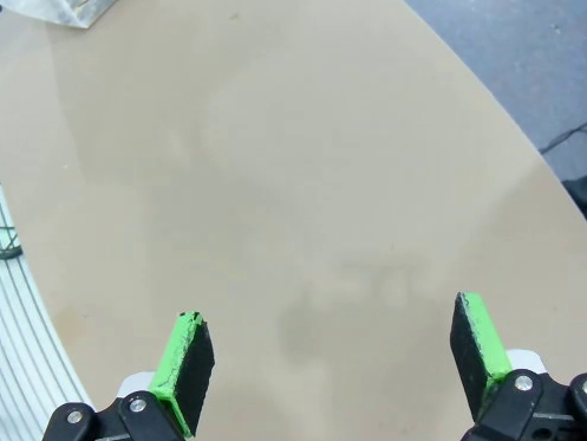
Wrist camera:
Q1. Tell me how far into the scene point 350,388 sits, measured from the camera. (in inches) Tell me briefly.
A1. Point 350,388 has a depth from the camera of 16.2 inches.

Q2. Give me the depth of point 558,133. (in inches) Tell me briefly.
A2. From the viewpoint of this photo, point 558,133 is 52.3 inches away.

Q3. Depth estimate for point 237,56, please. (in inches) Tell me briefly.
A3. Along the camera's viewing axis, point 237,56 is 19.6 inches out.

Q4. How far apart, point to point, are point 95,179 and point 237,56? (in inches) Tell me briefly.
A4. Measured point to point, point 95,179 and point 237,56 are 9.2 inches apart.

